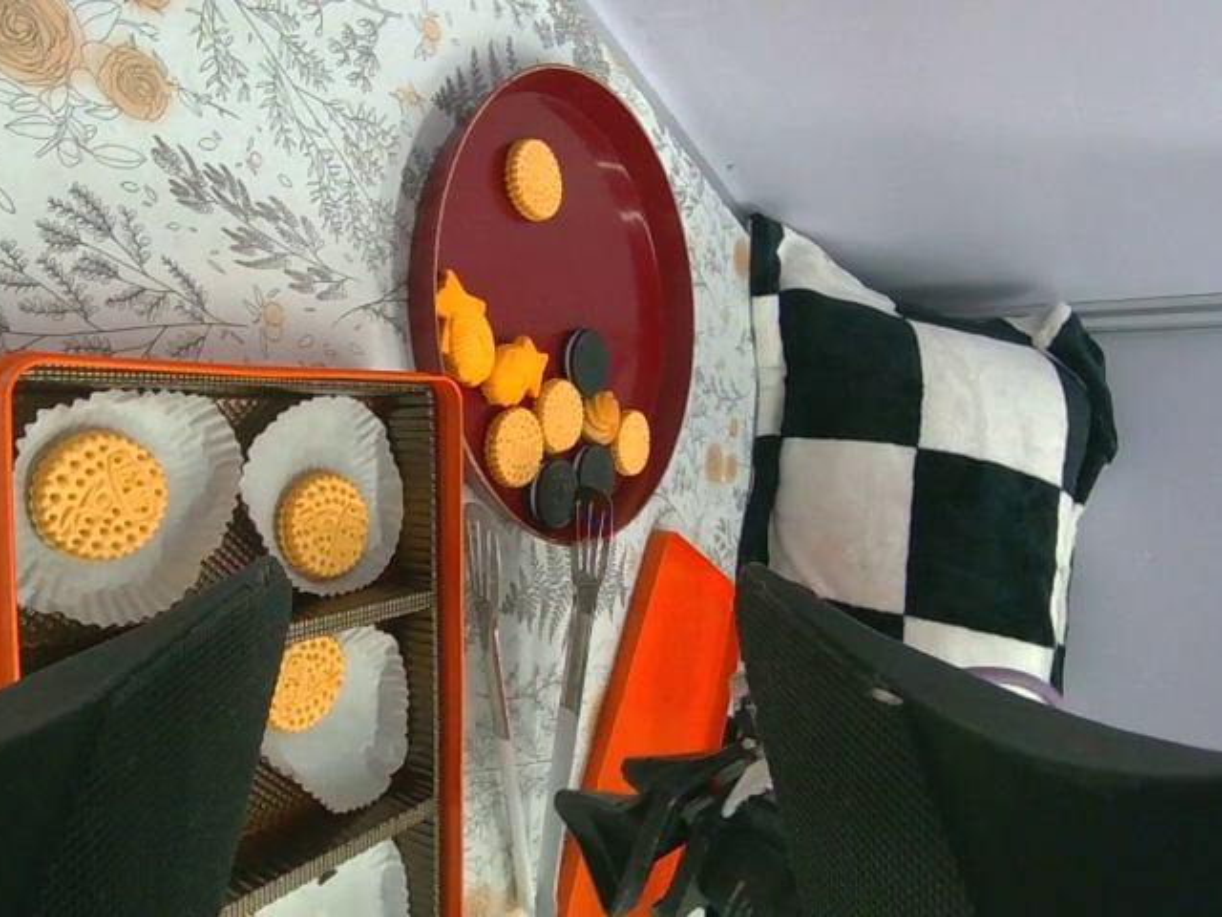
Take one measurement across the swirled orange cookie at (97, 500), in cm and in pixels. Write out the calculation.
Real span ≈ 4.6 cm
Edge pixels: (97, 430), (97, 558)
Span in the image = 558 − 430 = 128 px
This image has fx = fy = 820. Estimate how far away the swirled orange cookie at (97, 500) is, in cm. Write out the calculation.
Depth = focal length × real span / span in the image = 820 × 4.6 / 128 = 29.5 cm
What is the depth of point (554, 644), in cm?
56.4
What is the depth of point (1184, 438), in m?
0.827
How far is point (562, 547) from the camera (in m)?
0.568
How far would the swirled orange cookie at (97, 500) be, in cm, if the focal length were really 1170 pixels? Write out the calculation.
Depth = focal length × real span / span in the image = 1170 × 4.6 / 128 = 42.0 cm
